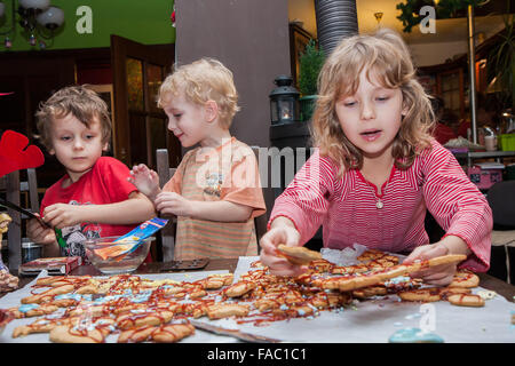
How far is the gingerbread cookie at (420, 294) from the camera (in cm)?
69.2
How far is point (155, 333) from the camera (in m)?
0.574
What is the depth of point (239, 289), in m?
0.744
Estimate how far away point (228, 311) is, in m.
0.659
